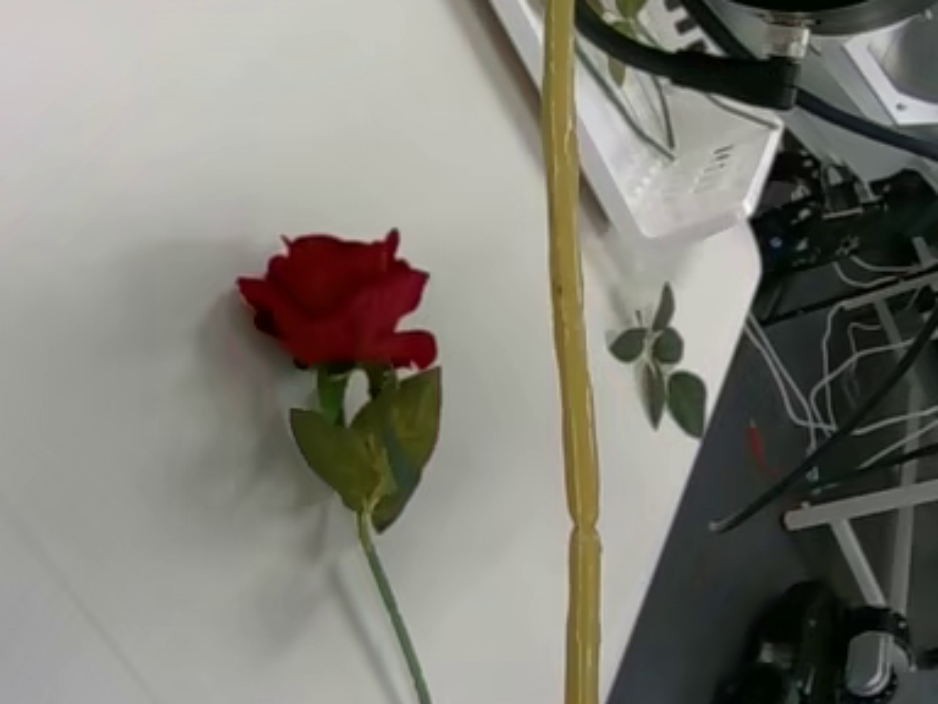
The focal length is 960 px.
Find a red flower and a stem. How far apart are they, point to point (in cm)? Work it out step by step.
Red flower: at (318, 297), depth ≈ 42.4 cm
Stem: at (365, 524), depth ≈ 44.1 cm
Gap in the image plane ≈ 10.7 cm
Depth gap = 44.1 - 42.4 = 1.7 cm
Straight-line distance = √(gap in the image plane² + depth gap²) = √(10.7² + 1.7²) = 10.8 cm
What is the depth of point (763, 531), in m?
2.728
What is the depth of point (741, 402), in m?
2.900
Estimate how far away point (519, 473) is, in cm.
58.9
